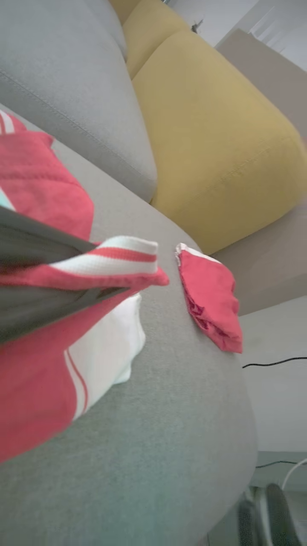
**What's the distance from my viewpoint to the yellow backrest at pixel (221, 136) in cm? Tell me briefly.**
Somewhere near 54.1 cm.

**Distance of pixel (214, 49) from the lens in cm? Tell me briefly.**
Around 78.2 cm.

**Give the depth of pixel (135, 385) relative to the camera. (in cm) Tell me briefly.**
Around 19.2 cm.

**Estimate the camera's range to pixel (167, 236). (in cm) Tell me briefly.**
Somewhere near 39.1 cm.

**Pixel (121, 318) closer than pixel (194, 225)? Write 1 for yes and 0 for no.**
1

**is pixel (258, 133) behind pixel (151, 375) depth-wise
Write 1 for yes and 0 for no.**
1

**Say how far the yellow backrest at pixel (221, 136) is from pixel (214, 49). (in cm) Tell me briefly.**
They're about 58.4 cm apart.

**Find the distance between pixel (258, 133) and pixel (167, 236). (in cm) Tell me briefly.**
Approximately 36.2 cm.

